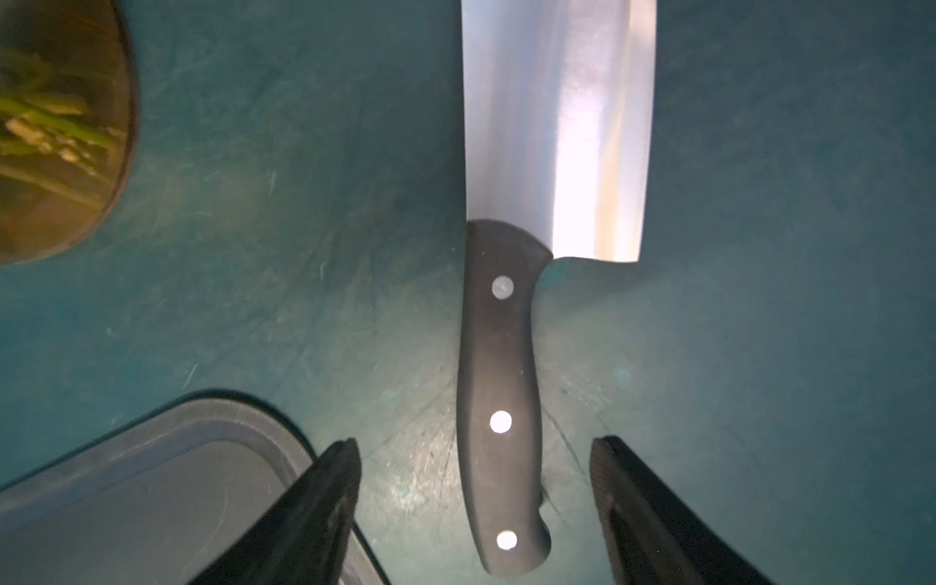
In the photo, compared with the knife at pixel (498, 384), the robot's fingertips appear lower.
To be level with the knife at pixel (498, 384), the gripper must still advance 0.029 m.
